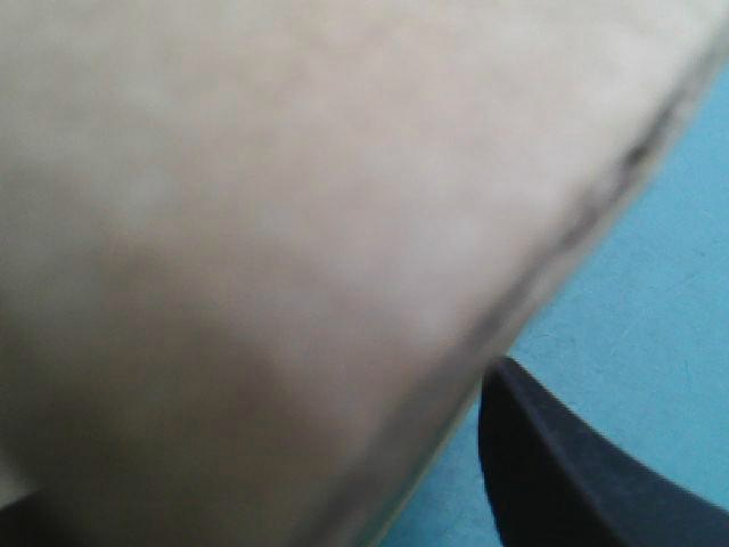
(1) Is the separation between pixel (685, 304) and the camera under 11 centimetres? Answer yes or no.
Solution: No
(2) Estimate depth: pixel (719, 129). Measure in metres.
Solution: 0.270 metres
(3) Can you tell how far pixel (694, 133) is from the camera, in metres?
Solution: 0.269 metres
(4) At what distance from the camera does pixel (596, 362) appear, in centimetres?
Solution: 21.5 centimetres
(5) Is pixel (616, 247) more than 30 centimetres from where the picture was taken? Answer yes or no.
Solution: No
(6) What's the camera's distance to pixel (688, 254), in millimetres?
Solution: 239 millimetres
